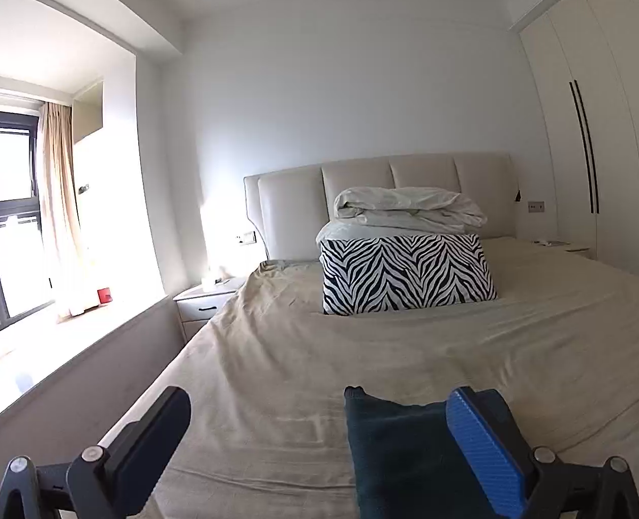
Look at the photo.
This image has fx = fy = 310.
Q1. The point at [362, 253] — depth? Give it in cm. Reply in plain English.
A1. The camera sees the point at [362, 253] at a depth of 104 cm.

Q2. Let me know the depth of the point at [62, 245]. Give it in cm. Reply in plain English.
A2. Relative to the camera, the point at [62, 245] sits at a depth of 209 cm.

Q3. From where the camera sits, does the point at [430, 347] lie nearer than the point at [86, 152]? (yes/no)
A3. Yes.

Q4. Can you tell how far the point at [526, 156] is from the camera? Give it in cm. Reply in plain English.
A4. The point at [526, 156] lies at roughly 197 cm from the camera.

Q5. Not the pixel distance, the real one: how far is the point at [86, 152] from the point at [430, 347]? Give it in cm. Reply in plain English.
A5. The distance from the point at [86, 152] to the point at [430, 347] is 309 cm.

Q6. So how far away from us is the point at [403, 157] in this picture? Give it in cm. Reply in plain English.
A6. From the lens, the point at [403, 157] is about 202 cm away.

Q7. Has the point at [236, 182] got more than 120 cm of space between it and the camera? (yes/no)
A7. Yes.

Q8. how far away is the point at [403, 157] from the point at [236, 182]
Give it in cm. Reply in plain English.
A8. Going straight from the point at [236, 182] to the point at [403, 157] covers 128 cm.

